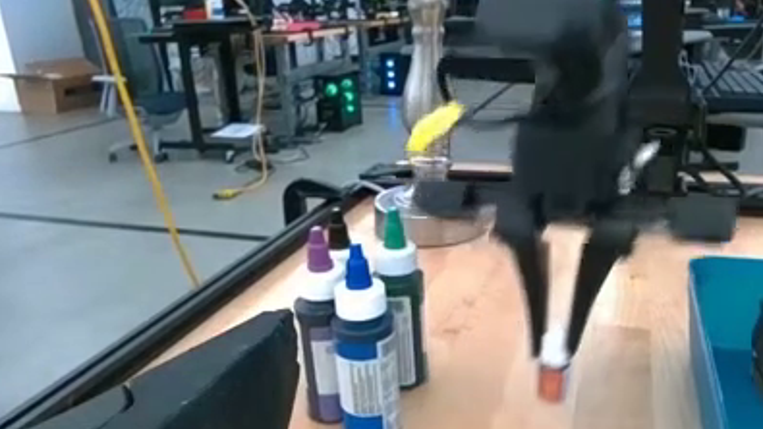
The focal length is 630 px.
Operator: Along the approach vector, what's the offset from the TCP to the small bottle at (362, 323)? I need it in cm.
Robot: approx. 19.5 centimeters
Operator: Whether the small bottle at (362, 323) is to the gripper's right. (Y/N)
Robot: N
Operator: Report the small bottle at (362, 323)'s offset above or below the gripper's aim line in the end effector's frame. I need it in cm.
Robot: 11.4 centimeters down
